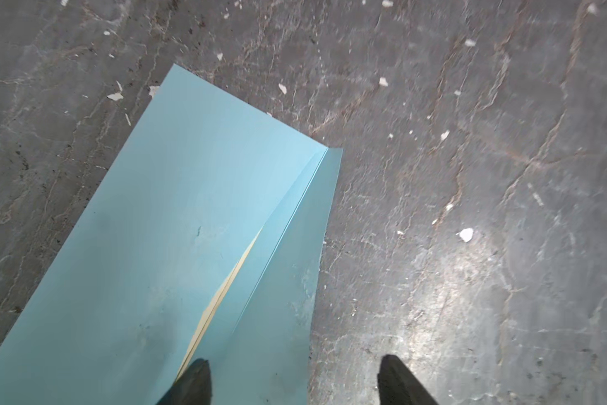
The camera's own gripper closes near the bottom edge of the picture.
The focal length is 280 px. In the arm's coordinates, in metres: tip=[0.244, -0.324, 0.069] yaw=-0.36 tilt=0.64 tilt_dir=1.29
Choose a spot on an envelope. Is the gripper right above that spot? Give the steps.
Envelope: at (181, 276)
Where the gripper would land: (299, 337)
Error right in the picture ≈ -0.067 m
Error up in the picture ≈ 0.030 m
Picture right, in the arm's axes = (cos(yaw), sin(yaw)) = (cos(-0.36), sin(-0.36)) = (0.936, -0.352)
Picture up, in the arm's axes = (-sin(yaw), cos(yaw)) = (0.352, 0.936)
Move = error right × picture right + error up × picture up = -0.067 × (0.936, -0.352) + 0.030 × (0.352, 0.936) = (-0.052, 0.052) m
Goal = tip + move = (0.244, -0.324) + (-0.052, 0.052) = (0.192, -0.272) m
Distance to move = √((-0.052)² + 0.052²) = 0.074 m
Lined up (within 0.02 m)? 0.074 ≥ 0.02, so no
